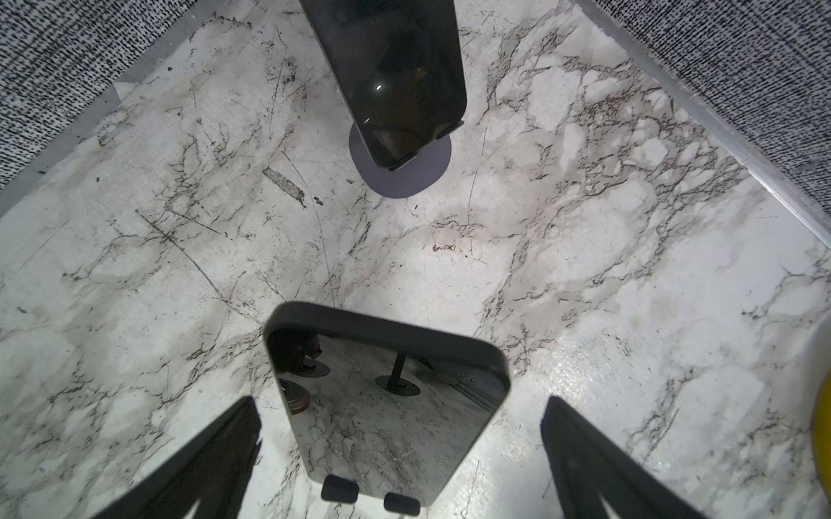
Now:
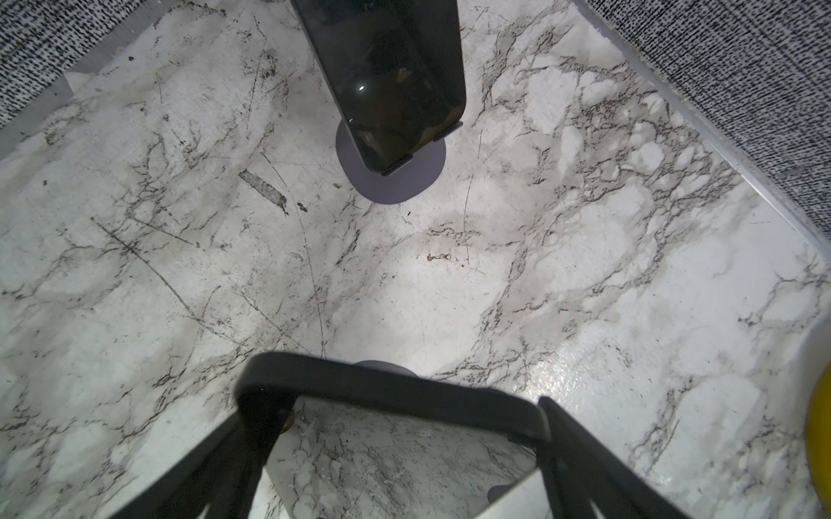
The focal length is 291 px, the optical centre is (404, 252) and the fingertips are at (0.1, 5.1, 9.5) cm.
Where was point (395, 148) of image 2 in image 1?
[406, 145]
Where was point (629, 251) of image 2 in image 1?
[631, 244]
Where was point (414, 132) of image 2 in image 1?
[426, 129]
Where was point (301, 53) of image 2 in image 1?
[318, 60]
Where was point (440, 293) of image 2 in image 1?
[445, 282]
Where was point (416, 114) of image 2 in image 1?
[432, 112]
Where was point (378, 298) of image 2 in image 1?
[386, 285]
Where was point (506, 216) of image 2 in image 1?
[508, 209]
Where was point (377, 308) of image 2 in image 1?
[385, 294]
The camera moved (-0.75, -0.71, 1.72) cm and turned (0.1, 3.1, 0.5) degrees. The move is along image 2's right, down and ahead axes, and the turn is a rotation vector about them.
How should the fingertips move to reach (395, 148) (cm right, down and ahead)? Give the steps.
In image 1: (406, 145)
Lens distortion: small
Corrected for the turn = (406, 145) rotated by (-0.1, -3.1, -0.5) degrees = (389, 146)
Shift in x = 389 - 395 = -6 px, too small to triangulate
Estimated depth ~ 16.6 cm
Right of the camera ~ -0.5 cm
Down from the camera ~ -5.5 cm
From the fingertips = (right, down, depth) - fingertips = (-0.5, -5.5, 16.6) - (0.1, 5.1, 9.5) = (-0.6, -10.6, 7.1) cm
Would closing now pinch that exact spot? no
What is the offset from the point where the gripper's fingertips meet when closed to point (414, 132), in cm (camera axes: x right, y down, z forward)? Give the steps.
In image 1: (426, 129)
Lens distortion: small
Corrected for the turn = (426, 129) rotated by (-0.1, -3.1, -0.5) degrees = (409, 130)
Shift in x = 409 - 414 = -5 px, too small to triangulate
Estimated depth ~ 16.6 cm
Right of the camera ~ 0.5 cm
Down from the camera ~ -6.4 cm
From the fingertips = (right, down, depth) - fingertips = (0.5, -6.4, 16.6) - (0.1, 5.1, 9.5) = (0.4, -11.5, 7.1) cm
Would closing now pinch that exact spot? no
